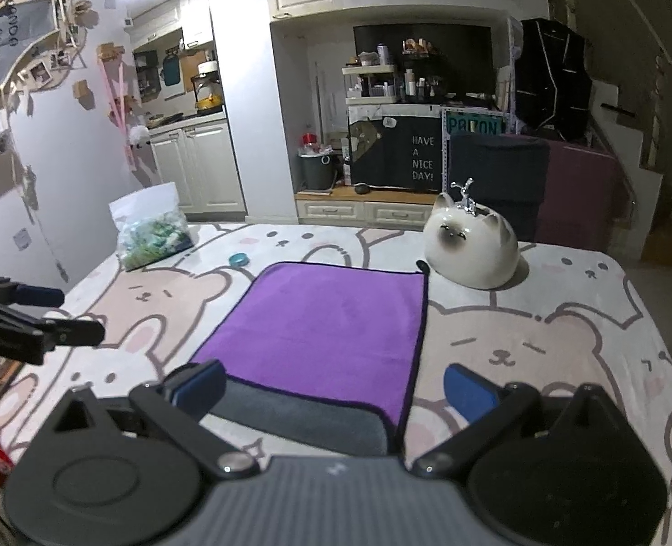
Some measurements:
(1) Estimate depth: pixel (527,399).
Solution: It's roughly 0.075m from the lens.
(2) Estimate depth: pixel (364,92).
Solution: It's roughly 1.954m from the lens.
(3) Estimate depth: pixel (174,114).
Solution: It's roughly 2.613m from the lens.
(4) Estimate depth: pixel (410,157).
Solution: It's roughly 2.062m from the lens.
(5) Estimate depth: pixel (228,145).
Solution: It's roughly 2.312m from the lens.
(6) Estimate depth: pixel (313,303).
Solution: It's roughly 0.513m from the lens.
